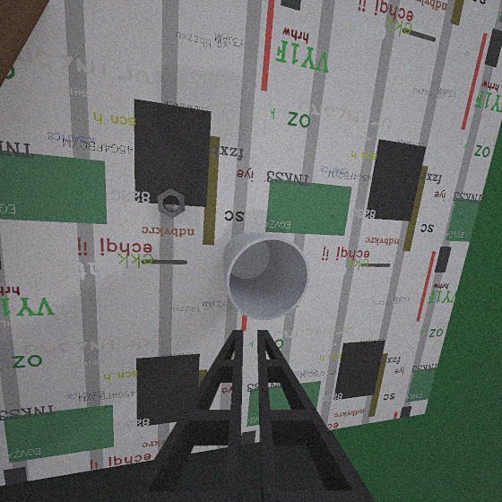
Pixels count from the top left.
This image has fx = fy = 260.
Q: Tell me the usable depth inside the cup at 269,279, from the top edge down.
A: 2.4 inches.
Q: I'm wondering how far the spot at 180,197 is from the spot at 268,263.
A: 3.6 inches.
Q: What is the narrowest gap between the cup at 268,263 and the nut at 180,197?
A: 1.7 inches.
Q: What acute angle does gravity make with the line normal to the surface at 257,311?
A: 87 degrees.
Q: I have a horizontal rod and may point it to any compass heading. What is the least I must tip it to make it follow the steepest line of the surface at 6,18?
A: 90 degrees.
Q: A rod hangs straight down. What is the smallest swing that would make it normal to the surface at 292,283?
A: 86 degrees.
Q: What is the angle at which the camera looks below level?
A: 71 degrees.
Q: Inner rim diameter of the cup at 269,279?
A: 2.1 inches.
